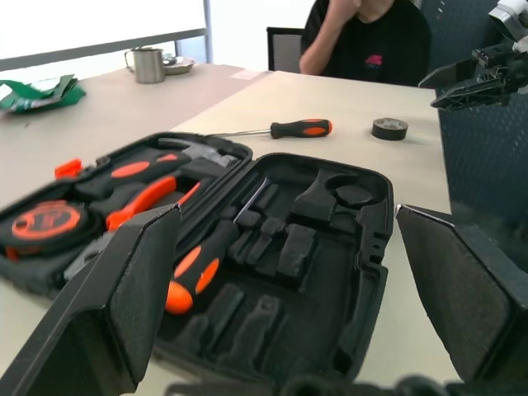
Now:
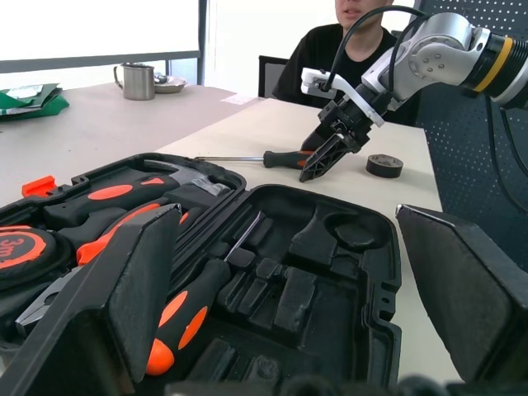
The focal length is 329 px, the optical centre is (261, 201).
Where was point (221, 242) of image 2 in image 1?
[230, 206]
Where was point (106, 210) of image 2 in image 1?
[127, 185]
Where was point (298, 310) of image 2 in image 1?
[298, 259]
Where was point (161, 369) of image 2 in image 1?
[182, 309]
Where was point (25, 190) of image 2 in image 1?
[58, 172]
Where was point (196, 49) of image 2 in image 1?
[203, 26]
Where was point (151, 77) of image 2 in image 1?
[160, 60]
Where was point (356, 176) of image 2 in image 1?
[360, 140]
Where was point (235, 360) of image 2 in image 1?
[244, 300]
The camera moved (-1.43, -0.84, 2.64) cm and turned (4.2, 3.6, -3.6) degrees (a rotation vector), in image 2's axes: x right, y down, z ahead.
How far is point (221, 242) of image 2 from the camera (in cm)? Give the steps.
Match in image 1: (230, 206)
Lens distortion: small
Corrected for the turn = (230, 206) rotated by (-4.2, -3.6, 3.6) degrees = (208, 228)
Disparity in y = 228 - 242 = -14 px
Pixels from centre = 228 - 201 = 27 px
Depth = (focal length × move down - pixels from centre × move ahead) / disparity = (329 × (-0.84) - 27 × 2.64) / (-14) = (-276.36 - 71.28) / (-14) = -347.64 / (-14) = 24.8 cm
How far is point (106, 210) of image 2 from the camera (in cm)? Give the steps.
Match in image 1: (127, 185)
Lens distortion: small
Corrected for the turn = (127, 185) rotated by (-4.2, -3.6, 3.6) degrees = (103, 200)
Disparity in y = 200 - 210 = -10 px
Pixels from centre = 200 - 201 = -1 px
Depth = (focal length × move down - pixels from centre × move ahead) / disparity = (329 × (-0.84) - (-1) × 2.64) / (-10) = (-276.36 - (-2.64)) / (-10) = -273.72 / (-10) = 27.4 cm
